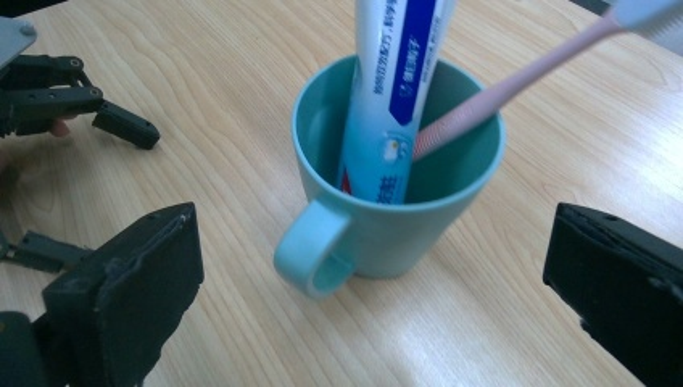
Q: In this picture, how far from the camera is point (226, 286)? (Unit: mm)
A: 210 mm
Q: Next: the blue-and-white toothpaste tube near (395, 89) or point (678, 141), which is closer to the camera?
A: the blue-and-white toothpaste tube near (395, 89)
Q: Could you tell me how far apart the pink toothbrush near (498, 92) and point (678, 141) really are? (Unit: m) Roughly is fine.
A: 0.23 m
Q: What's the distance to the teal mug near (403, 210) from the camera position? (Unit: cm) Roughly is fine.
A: 12 cm
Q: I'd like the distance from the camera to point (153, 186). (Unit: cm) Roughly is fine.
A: 25 cm
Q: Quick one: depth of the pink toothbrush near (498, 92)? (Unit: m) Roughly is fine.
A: 0.14 m
